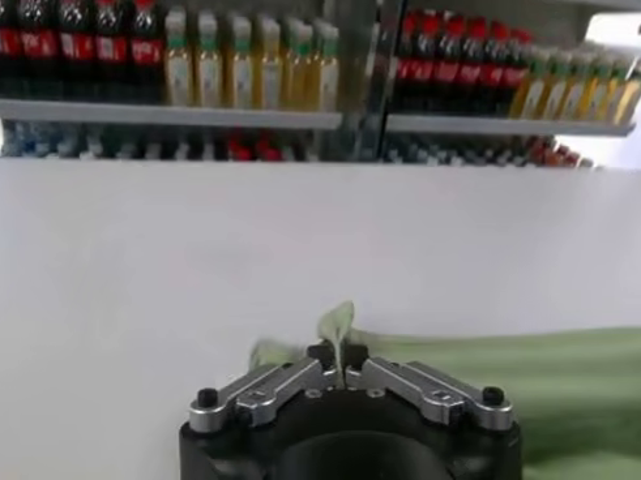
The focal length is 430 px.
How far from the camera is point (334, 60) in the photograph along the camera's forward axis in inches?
40.04

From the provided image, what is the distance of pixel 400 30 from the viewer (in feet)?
3.075

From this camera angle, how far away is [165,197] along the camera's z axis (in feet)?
1.403

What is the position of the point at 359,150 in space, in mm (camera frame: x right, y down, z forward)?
(94, -214, 1036)

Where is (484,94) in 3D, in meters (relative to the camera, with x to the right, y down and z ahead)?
(0.452, -0.400, 1.185)

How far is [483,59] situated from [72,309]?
116.0 centimetres

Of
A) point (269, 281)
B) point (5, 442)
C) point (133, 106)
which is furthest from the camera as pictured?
point (133, 106)

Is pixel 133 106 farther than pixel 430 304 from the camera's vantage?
Yes

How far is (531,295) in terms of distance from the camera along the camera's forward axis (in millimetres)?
370

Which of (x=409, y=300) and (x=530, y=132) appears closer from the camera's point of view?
(x=409, y=300)

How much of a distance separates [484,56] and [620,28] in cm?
81.3

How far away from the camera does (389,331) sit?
1.014 ft

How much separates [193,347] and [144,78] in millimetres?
867

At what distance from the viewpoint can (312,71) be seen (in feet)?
3.373

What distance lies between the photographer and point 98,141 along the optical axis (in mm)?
1042

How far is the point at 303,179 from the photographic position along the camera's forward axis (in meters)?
0.507

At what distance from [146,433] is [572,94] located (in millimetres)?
1426

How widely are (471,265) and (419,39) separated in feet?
2.816

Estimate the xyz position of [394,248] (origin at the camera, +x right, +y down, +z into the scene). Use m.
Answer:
(0.070, 0.008, 0.404)

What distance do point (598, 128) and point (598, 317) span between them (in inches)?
47.84

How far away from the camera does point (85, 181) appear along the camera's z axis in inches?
17.02

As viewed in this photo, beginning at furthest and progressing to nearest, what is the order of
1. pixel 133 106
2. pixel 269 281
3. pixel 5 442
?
pixel 133 106 > pixel 269 281 > pixel 5 442

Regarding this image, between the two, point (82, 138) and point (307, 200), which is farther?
point (82, 138)
